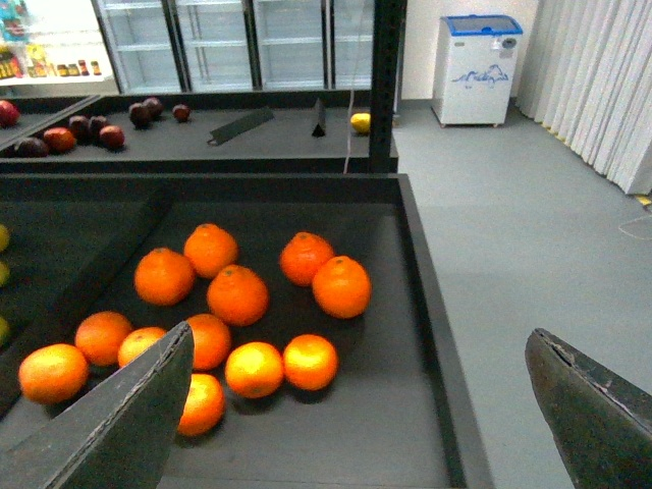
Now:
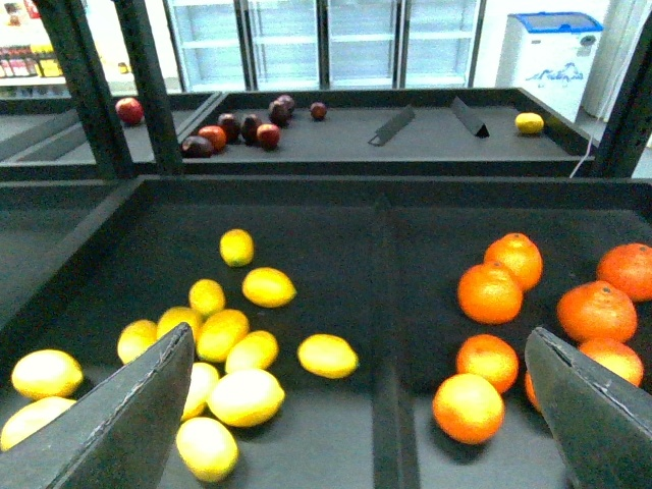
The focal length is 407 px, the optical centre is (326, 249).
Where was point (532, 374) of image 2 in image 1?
on the gripper
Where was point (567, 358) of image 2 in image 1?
on the gripper
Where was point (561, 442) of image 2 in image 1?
on the gripper
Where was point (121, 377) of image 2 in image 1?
on the gripper
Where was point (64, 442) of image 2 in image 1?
on the gripper
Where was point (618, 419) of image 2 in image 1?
on the gripper
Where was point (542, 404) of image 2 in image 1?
on the gripper
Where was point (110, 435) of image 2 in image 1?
on the gripper
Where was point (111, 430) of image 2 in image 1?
on the gripper
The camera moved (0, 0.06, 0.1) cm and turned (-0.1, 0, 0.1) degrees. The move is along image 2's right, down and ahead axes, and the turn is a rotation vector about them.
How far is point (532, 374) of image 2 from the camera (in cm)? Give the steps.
In image 1: it moves with the camera, so can't triangulate
Estimated depth ≈ 9.9 cm
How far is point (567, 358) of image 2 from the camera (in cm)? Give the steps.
In image 1: it moves with the camera, so can't triangulate
Estimated depth ≈ 8.6 cm
